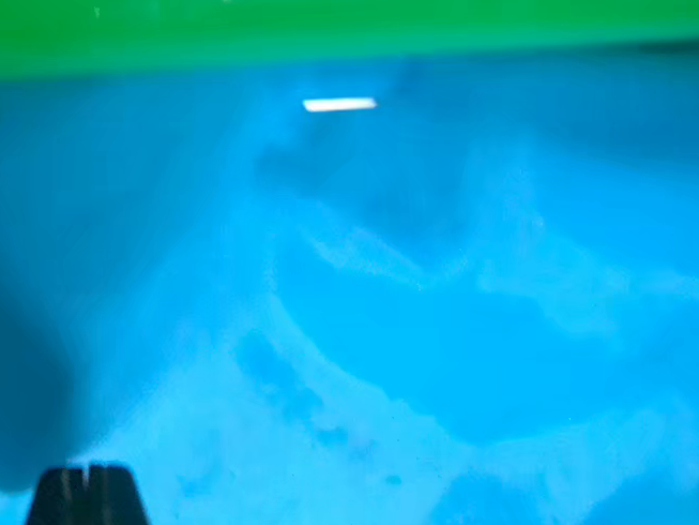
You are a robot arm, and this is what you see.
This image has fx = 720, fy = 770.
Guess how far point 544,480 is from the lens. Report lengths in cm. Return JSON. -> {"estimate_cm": 16}
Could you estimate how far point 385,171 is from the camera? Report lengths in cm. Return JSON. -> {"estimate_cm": 12}
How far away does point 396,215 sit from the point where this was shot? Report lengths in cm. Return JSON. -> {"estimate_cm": 12}
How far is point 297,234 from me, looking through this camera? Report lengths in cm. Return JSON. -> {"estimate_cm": 11}
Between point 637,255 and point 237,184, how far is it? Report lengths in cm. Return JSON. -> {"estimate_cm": 7}
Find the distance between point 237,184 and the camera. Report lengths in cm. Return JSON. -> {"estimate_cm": 11}
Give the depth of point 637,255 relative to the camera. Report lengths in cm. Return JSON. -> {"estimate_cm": 14}
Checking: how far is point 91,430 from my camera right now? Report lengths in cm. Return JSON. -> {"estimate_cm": 11}
